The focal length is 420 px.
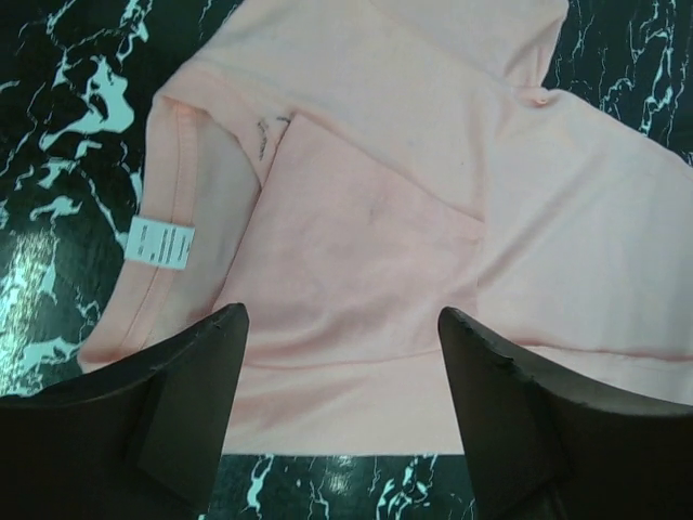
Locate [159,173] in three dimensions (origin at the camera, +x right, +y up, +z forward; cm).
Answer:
(-10.9, 5.2, 24.3)

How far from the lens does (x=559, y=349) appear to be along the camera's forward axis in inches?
15.81

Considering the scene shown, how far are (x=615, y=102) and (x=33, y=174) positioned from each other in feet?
1.641

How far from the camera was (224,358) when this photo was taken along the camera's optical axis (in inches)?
4.88

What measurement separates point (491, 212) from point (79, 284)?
0.301 metres

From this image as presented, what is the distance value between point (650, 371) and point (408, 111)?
0.413m

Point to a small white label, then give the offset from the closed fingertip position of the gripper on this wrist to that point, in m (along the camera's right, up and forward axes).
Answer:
(159, 241), offset (-0.108, 0.033, 0.095)

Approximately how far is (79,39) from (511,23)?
323 millimetres

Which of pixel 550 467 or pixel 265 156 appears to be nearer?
pixel 550 467

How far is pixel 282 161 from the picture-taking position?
0.272 metres

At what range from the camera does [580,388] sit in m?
0.079

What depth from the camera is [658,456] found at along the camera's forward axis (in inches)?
1.99

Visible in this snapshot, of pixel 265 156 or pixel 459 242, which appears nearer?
pixel 265 156

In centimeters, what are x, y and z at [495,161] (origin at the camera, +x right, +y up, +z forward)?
(12.4, 8.6, 35.5)

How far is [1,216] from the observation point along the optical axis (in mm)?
212

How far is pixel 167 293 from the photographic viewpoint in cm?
24.9

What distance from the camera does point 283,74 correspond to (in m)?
0.269

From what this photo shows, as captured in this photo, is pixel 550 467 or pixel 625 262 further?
pixel 625 262
